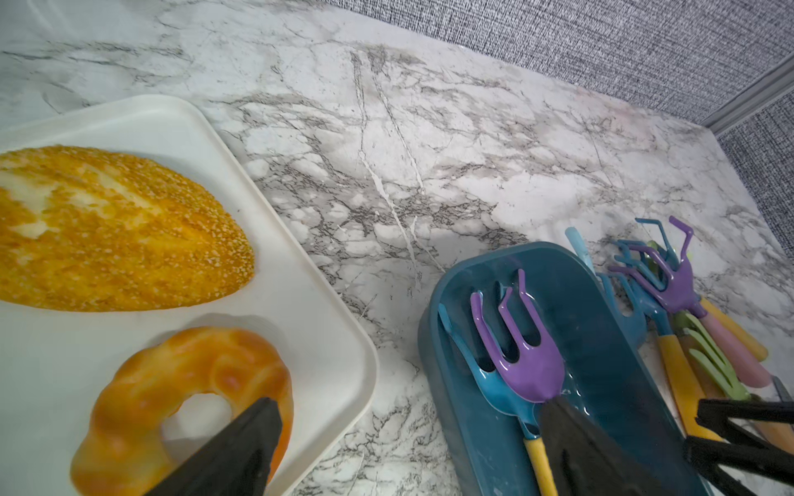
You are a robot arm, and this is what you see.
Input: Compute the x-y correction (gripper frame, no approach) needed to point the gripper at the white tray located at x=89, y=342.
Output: 0.197 m left, then 0.036 m down
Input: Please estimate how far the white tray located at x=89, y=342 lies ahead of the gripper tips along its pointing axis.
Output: about 0.069 m
